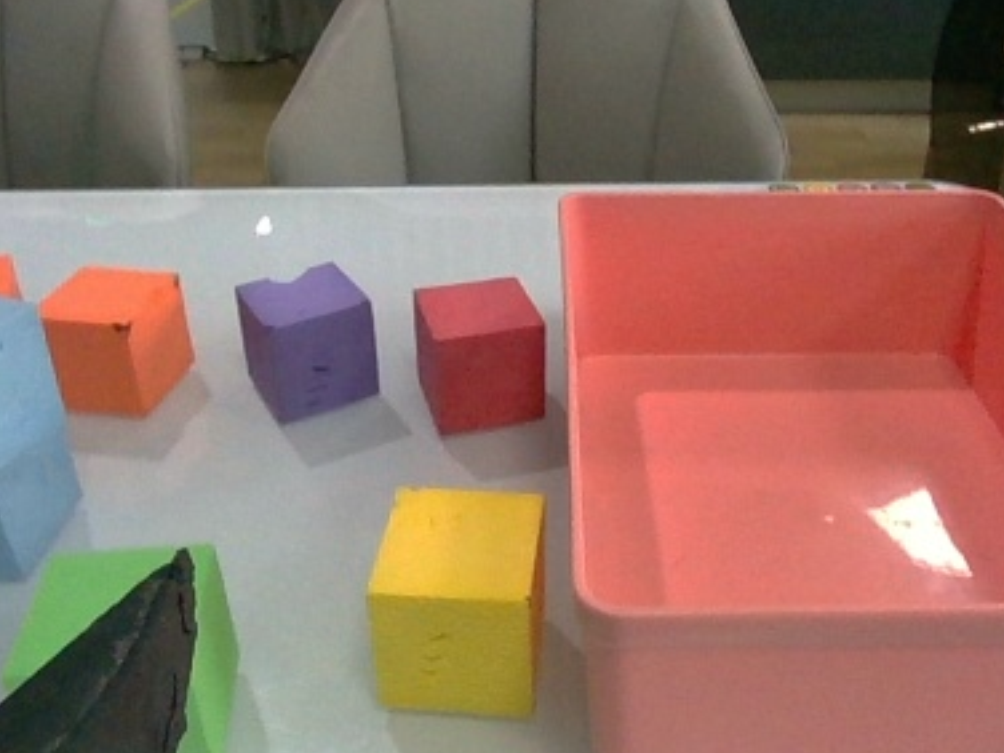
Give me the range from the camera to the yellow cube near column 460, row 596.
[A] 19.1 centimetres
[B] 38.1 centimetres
B
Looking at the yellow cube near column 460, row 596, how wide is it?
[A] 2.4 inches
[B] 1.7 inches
A
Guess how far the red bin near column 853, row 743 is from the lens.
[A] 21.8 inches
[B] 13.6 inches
B
